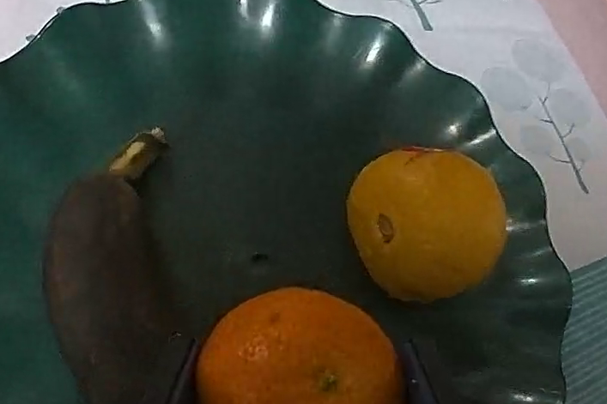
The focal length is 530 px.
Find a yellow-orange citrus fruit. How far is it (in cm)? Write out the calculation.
Location: (425, 226)
Edges: (404, 148), (453, 297)
Size in pixels = sqrt((453 - 404)^2 + (297 - 148)^2) = 157 px
Actual size ≈ 5.3 cm
Distance = focal length * actual size / size in pixels = 530 * 5.3 / 157 = 17.9 cm
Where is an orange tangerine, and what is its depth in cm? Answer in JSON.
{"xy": [297, 402], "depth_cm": 9.6}
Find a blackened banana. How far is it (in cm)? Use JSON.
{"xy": [102, 270], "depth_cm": 14.2}
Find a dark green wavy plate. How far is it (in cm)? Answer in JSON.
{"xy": [264, 14], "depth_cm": 21.2}
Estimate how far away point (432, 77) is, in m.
0.220
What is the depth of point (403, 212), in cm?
16.6
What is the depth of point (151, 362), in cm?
13.5
